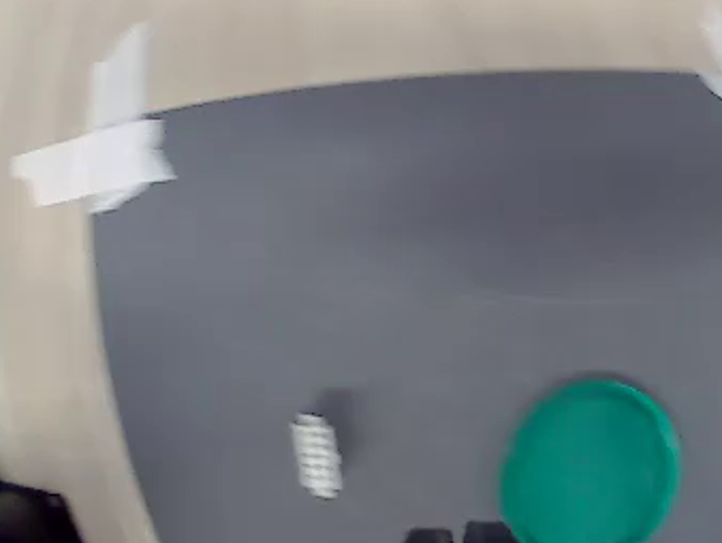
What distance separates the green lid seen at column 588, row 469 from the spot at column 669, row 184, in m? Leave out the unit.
0.149

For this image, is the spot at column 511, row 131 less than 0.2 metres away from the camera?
no

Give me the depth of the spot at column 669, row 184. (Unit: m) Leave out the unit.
0.273

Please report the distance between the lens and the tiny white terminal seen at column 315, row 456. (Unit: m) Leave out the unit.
0.200

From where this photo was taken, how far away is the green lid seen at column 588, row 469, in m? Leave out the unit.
0.230

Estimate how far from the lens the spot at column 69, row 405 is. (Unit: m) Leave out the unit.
0.210

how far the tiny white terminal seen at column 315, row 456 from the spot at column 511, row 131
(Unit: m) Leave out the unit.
0.168

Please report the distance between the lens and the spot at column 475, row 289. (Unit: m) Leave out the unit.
0.246

